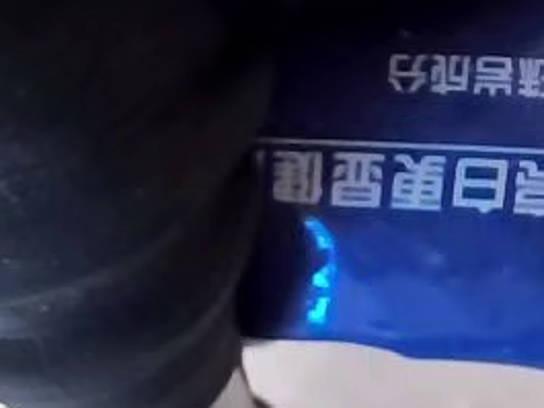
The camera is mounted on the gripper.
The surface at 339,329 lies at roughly 4 in from the camera.
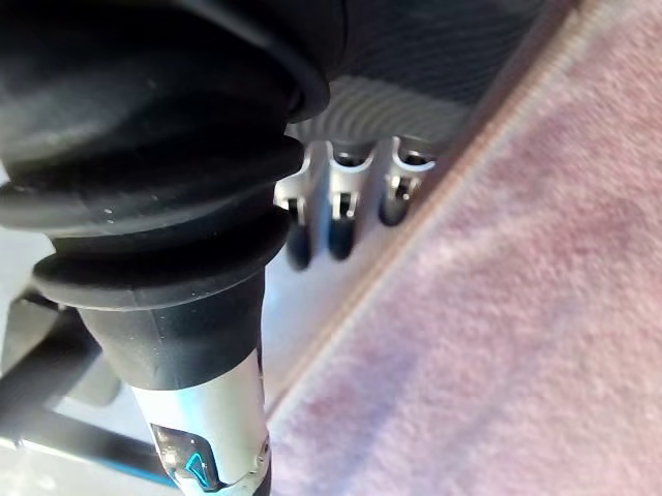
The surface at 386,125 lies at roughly 3 in from the camera.
